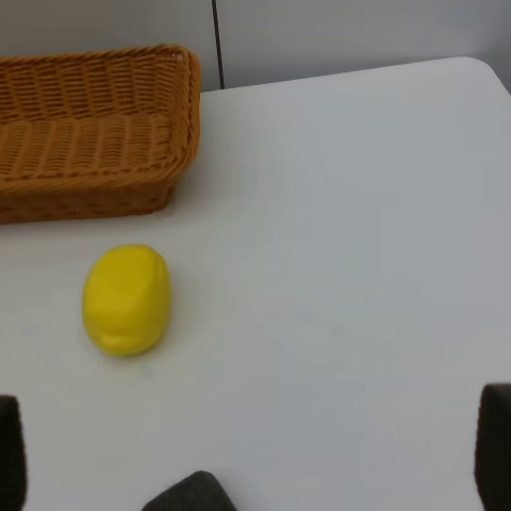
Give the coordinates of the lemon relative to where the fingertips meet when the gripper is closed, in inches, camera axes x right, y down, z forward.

[-2.7, -0.2, 11.8]

